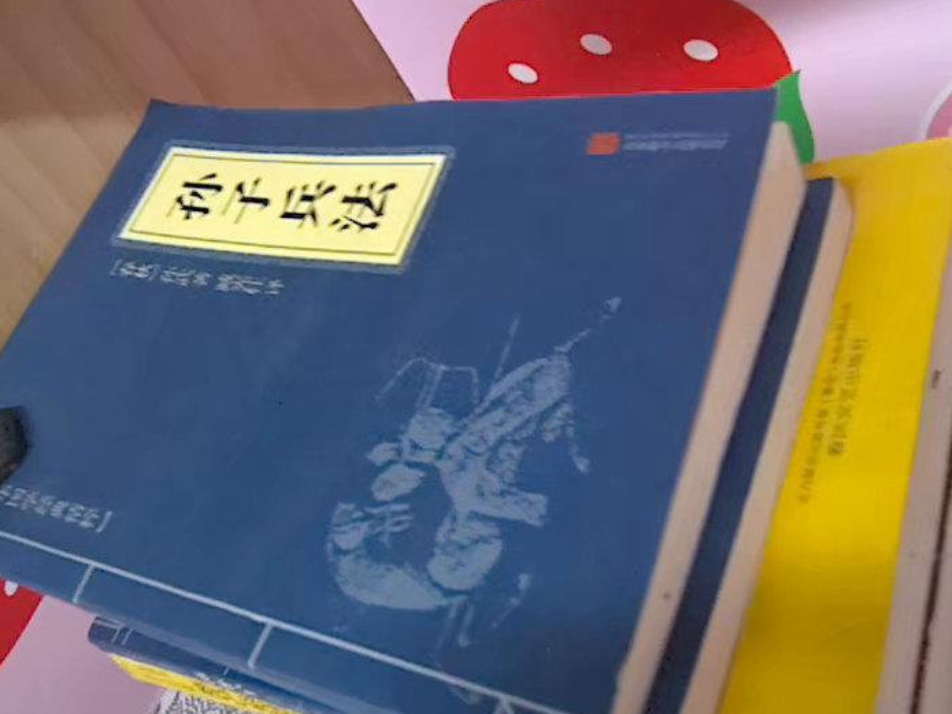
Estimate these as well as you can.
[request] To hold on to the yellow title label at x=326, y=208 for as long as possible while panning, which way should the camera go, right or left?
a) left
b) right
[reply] a
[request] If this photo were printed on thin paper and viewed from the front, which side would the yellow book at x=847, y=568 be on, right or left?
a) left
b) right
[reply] b
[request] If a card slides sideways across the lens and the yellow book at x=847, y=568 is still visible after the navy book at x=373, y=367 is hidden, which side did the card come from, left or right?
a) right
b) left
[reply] b
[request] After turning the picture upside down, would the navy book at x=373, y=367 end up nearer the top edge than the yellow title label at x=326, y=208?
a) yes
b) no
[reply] a
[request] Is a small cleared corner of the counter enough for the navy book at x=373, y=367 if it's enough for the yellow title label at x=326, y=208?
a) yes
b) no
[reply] b
